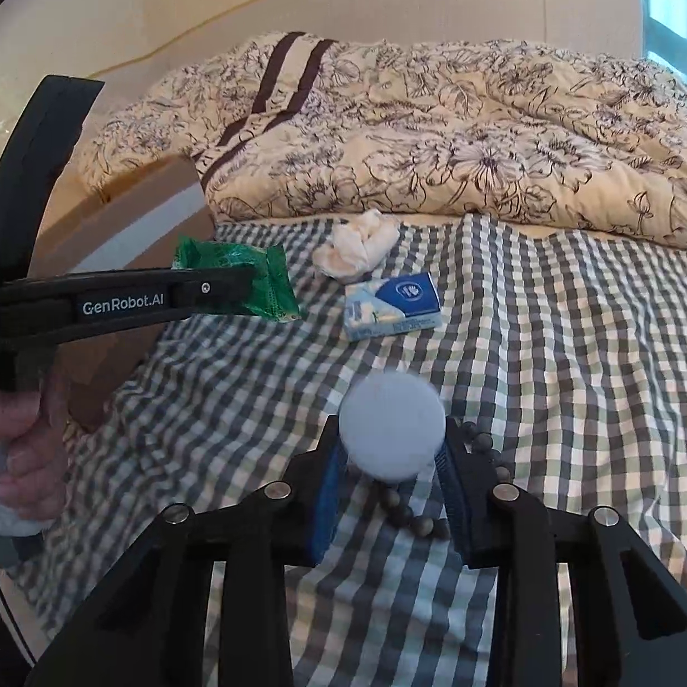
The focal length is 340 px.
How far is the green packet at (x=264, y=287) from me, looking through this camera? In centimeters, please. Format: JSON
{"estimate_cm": 18.0}

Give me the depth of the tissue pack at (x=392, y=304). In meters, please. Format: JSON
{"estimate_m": 0.249}

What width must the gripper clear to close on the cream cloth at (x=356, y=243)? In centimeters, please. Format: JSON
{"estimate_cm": 5.7}

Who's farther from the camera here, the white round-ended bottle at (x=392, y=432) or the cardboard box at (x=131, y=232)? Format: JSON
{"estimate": "cardboard box"}

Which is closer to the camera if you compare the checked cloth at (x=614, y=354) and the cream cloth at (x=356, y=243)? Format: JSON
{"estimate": "checked cloth"}

